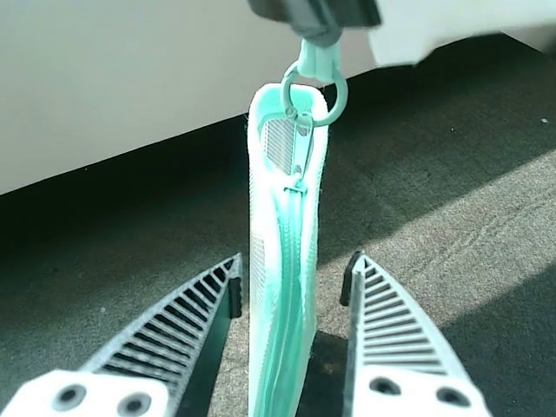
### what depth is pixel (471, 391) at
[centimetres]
8

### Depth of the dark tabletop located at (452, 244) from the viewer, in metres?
0.39

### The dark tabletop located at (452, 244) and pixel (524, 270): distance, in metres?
0.07

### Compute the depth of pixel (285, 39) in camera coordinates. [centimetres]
47

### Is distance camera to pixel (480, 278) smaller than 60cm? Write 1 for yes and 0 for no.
1

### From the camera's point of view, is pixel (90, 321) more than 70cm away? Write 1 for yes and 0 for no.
0

